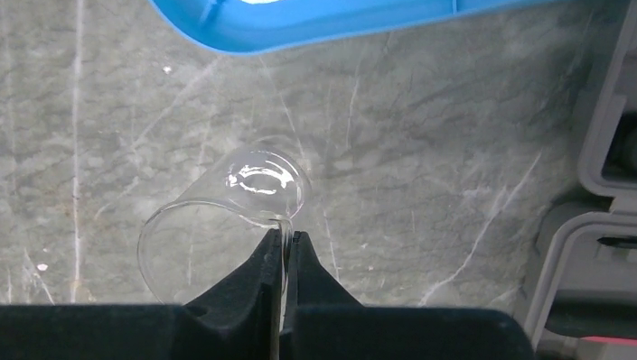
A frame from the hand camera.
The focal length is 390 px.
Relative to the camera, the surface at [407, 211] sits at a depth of 20.9 cm.
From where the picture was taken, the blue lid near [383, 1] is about 15.5 cm away.
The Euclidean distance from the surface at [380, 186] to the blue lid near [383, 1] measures 8.9 cm.
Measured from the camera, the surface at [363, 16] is 15.6 cm away.
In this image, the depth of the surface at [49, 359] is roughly 2.9 cm.
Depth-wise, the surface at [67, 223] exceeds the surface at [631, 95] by 7.4 cm.
